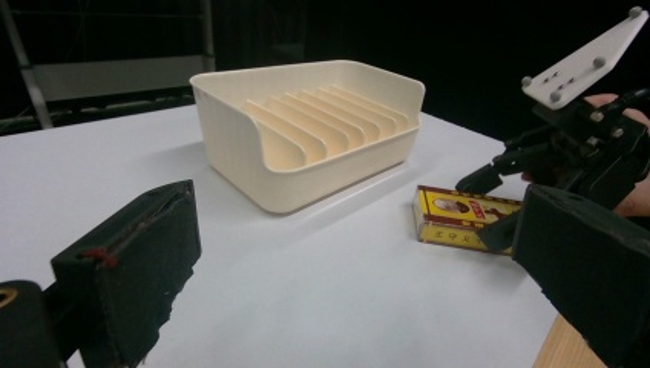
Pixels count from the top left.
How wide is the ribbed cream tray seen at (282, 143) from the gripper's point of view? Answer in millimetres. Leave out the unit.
240
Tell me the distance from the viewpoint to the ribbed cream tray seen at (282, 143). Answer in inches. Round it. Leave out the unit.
12
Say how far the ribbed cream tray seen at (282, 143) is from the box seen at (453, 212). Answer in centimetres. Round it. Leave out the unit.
16
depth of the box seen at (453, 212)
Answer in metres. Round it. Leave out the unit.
0.29
